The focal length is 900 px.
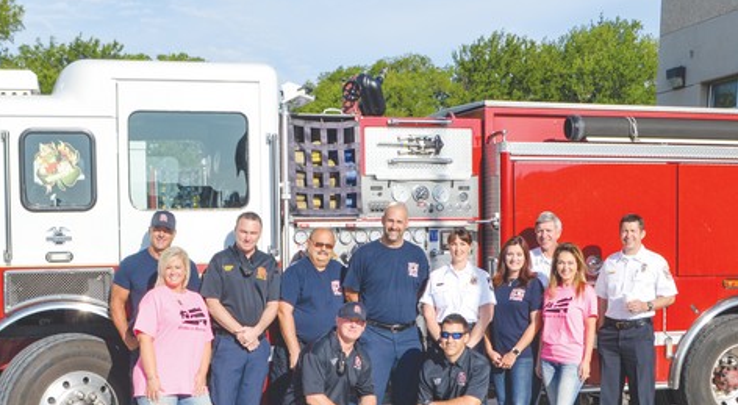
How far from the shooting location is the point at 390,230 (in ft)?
20.8

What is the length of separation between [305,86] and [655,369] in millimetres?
3468

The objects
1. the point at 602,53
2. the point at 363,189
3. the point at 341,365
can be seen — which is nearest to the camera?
the point at 341,365

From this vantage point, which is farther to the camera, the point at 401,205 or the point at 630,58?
the point at 630,58

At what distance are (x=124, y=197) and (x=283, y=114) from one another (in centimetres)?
132

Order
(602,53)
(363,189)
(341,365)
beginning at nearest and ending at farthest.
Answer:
(341,365), (363,189), (602,53)

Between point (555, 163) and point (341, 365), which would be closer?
point (341, 365)

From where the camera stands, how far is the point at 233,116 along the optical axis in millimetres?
6573

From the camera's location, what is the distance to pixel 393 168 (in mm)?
7164

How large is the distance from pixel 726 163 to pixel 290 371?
4.10 metres

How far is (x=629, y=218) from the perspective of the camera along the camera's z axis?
6787 mm

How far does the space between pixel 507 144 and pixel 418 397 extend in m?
2.14

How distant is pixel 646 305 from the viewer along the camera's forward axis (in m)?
6.65

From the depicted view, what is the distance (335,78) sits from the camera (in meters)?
65.8

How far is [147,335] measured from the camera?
561 centimetres

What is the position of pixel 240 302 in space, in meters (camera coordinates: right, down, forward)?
(-0.86, 0.66, 5.96)

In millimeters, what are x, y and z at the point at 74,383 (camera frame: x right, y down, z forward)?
(-2008, 1236, 6108)

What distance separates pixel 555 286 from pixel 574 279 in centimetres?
14

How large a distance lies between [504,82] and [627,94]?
13471mm

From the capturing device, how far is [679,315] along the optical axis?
293 inches

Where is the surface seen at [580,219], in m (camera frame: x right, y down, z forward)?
(1.72, 0.14, 7.31)

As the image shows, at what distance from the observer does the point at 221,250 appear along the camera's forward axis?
245 inches

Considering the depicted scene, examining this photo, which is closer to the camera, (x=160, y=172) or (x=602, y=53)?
(x=160, y=172)
